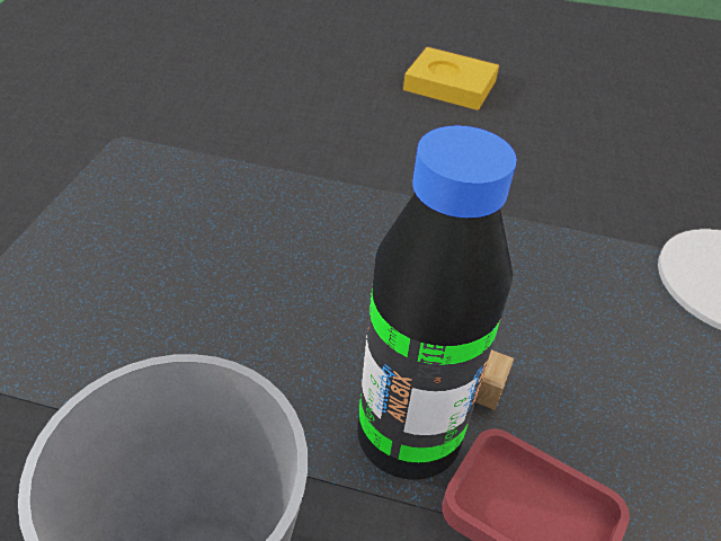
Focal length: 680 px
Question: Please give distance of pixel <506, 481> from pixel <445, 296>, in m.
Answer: ~0.119 m

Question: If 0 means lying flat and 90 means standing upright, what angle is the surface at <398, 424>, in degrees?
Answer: ~90 degrees

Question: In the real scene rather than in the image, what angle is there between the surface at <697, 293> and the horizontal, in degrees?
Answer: ~0 degrees

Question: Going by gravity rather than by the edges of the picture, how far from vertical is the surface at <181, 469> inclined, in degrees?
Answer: ~8 degrees

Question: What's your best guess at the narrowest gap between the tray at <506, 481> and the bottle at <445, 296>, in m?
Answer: ~0.004 m

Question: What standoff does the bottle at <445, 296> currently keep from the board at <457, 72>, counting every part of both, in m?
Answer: ~0.273 m

